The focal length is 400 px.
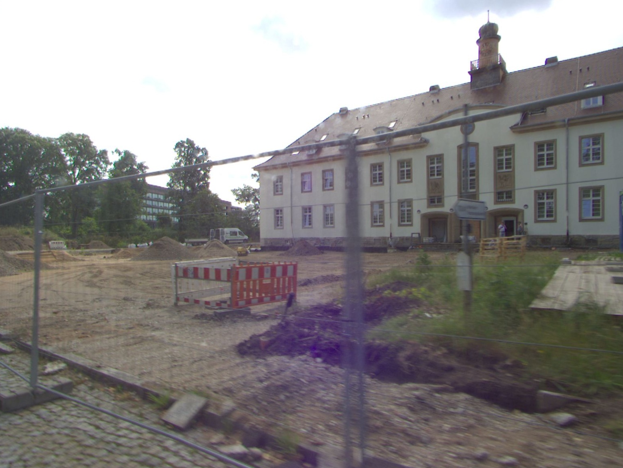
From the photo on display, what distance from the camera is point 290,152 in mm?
2225

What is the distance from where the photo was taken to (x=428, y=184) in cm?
3712

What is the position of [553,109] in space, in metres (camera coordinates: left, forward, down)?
(-0.91, 1.51, -0.45)

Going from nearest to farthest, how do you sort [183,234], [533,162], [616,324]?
[616,324] → [533,162] → [183,234]

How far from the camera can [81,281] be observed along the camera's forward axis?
17.5m

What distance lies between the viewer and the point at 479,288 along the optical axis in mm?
6170

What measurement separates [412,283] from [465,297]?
6.27 feet

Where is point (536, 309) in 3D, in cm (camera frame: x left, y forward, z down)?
(-289, 513, 93)

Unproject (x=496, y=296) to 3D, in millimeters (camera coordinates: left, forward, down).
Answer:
(-2602, 5620, 855)

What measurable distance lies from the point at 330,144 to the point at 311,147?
0.34ft

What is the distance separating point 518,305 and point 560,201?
31.6 m

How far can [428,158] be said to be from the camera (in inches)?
1461

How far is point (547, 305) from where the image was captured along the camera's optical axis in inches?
212

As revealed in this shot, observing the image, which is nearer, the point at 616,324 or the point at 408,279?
the point at 616,324

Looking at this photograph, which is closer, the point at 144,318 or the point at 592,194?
the point at 144,318

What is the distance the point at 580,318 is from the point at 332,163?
3976cm

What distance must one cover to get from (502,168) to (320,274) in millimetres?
22728

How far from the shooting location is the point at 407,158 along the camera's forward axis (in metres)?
38.4

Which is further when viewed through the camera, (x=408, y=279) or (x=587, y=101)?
(x=408, y=279)

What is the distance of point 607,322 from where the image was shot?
14.7ft

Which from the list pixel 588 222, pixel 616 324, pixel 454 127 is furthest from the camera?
pixel 588 222

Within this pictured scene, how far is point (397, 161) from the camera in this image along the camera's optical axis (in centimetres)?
3901

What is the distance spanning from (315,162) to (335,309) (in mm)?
38554
